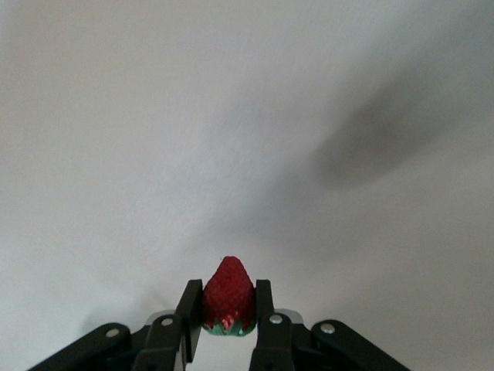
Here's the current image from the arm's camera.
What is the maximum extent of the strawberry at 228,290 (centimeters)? ~4 cm
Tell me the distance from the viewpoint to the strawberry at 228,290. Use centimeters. ~14 cm
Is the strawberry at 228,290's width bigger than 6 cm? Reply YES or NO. NO
